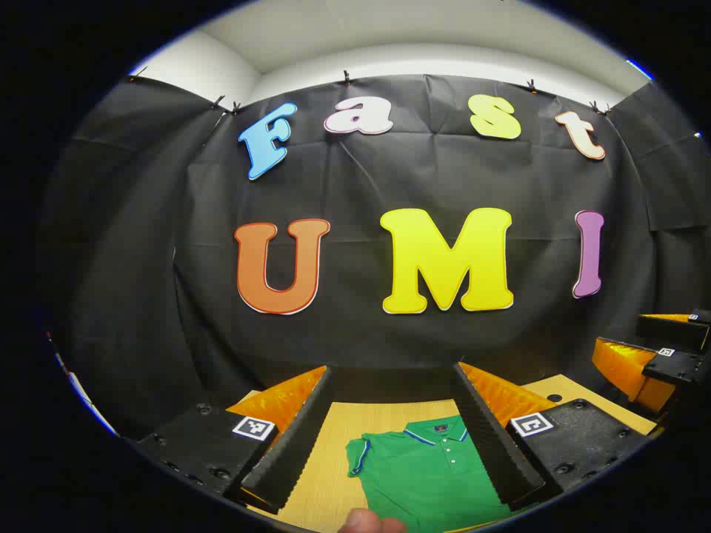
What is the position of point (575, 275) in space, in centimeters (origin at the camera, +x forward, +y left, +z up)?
(42.8, -57.8, -2.6)

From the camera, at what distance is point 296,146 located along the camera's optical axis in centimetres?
65.4

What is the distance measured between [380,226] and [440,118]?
46.6 centimetres

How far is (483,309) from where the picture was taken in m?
0.53

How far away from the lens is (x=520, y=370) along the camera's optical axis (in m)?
0.52

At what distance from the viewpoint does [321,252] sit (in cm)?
61.3

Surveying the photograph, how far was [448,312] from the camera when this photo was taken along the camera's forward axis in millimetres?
545

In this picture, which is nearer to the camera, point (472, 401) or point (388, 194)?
point (472, 401)

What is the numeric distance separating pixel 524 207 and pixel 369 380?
696 millimetres

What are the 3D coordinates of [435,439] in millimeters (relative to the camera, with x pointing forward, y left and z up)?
(383, -161, -456)

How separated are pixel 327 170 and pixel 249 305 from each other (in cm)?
48.9

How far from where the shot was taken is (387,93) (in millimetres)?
618

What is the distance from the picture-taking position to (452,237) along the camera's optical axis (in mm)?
555

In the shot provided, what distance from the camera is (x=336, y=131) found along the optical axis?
2.080 ft

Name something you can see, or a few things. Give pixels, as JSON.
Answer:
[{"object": "light yellowish wooden tabletop", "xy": [333, 463]}, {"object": "green short-sleeved polo shirt", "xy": [426, 474]}]

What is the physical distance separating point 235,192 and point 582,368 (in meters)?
1.33

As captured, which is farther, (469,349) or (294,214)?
(294,214)

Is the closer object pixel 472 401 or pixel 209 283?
pixel 472 401
